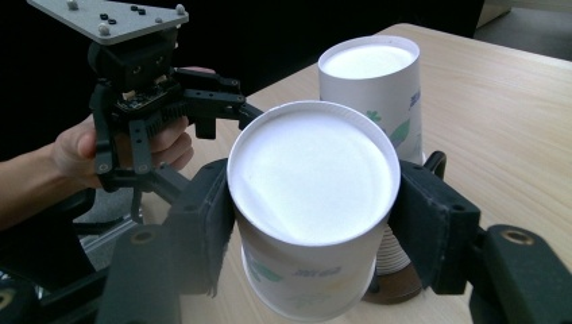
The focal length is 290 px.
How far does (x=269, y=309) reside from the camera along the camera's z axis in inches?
10.17

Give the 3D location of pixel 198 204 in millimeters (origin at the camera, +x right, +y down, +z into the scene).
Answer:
(-21, 10, 70)

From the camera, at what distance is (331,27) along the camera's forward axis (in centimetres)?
133.1

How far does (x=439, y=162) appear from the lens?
0.174 m

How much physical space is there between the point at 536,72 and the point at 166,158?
48.5 cm

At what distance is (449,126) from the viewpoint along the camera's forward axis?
0.366 metres

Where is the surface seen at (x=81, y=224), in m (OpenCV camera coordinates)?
(-0.845, 0.262, 1.205)

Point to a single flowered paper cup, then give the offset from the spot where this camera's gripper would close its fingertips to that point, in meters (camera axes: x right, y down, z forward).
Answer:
(310, 196), offset (-0.002, 0.003, -0.031)

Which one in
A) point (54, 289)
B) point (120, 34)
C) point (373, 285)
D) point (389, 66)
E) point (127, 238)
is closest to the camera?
point (127, 238)

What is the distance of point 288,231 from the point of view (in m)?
0.077

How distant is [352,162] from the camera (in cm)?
8.6

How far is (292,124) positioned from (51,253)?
0.494 meters

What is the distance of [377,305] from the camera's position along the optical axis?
0.787ft

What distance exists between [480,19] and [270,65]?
138.7cm

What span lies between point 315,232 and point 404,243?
0.031 metres

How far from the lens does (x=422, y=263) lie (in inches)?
3.14

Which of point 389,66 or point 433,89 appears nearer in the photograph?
point 389,66

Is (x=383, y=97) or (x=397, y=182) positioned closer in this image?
(x=397, y=182)
